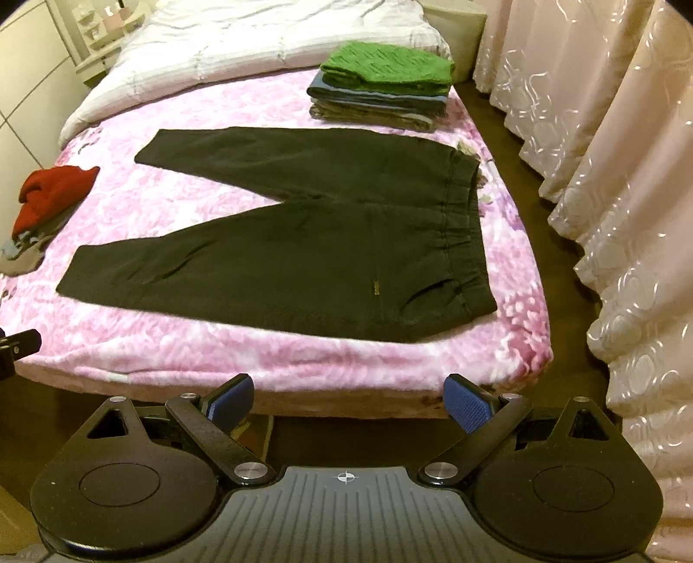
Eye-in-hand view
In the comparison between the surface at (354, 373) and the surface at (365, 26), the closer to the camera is the surface at (354, 373).
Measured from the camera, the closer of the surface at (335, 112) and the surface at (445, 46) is the surface at (335, 112).
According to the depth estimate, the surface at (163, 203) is 61.8 cm from the camera.
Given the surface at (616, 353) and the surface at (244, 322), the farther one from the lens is the surface at (616, 353).
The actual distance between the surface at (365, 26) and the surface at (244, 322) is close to 101.1 cm.
